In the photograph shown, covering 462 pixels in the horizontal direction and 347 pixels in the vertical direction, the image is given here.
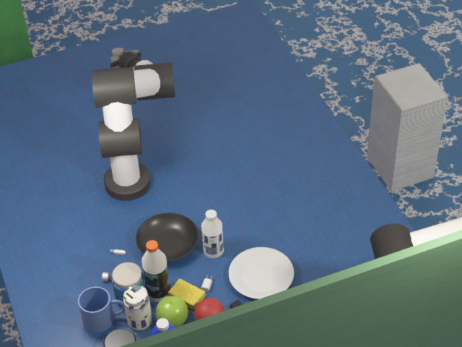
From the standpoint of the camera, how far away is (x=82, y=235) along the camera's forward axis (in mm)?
2792

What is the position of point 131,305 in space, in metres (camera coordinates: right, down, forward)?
(-0.252, 0.335, 2.481)

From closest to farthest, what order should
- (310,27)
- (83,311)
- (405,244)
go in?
1. (405,244)
2. (83,311)
3. (310,27)

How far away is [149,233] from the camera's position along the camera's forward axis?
2.77m

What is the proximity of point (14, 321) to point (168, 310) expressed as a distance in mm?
1178

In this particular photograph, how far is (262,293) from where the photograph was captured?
103.04 inches

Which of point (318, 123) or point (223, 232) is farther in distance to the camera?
point (318, 123)

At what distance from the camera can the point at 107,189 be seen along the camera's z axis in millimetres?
2878

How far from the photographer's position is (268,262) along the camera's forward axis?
2695 mm

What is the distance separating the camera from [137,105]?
3166mm

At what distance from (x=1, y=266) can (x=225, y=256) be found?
62.4cm

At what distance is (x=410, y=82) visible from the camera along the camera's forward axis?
3661 mm

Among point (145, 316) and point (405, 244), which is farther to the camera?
point (145, 316)

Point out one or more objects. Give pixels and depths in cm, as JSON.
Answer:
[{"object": "mug", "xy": [97, 309], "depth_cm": 260.6}, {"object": "bottle", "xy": [212, 235], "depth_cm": 264.8}]

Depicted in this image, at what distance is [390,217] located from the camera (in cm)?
280.1

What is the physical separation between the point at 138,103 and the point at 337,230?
0.82 m

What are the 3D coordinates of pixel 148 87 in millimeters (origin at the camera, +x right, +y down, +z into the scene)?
(-239, -249, 2820)

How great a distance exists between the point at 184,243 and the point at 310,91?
0.75 metres
